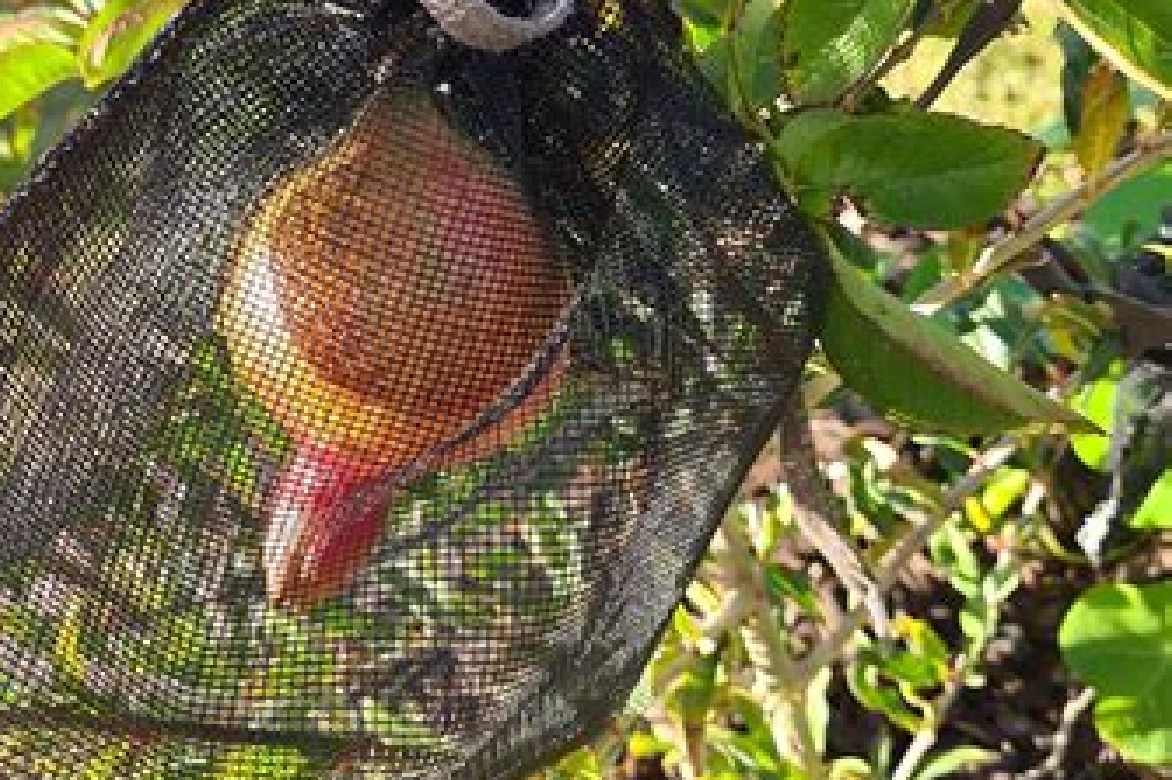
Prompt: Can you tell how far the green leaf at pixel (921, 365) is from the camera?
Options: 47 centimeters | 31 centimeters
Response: 47 centimeters

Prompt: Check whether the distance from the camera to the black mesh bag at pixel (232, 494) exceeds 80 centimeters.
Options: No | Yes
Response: No

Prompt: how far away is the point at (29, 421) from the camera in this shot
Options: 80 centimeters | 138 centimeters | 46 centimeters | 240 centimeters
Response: 46 centimeters

